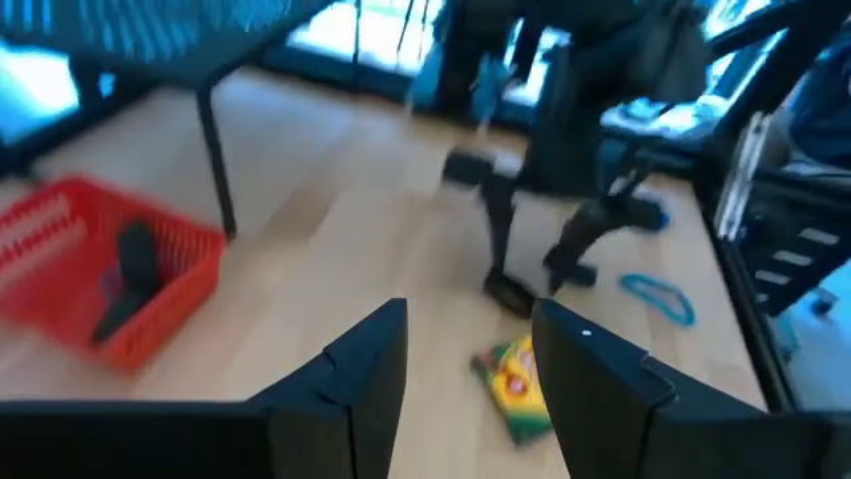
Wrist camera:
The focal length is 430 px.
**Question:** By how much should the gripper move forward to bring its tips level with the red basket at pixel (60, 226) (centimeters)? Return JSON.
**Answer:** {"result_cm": 22.8}

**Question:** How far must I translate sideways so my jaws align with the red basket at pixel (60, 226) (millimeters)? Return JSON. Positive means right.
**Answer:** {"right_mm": -307}

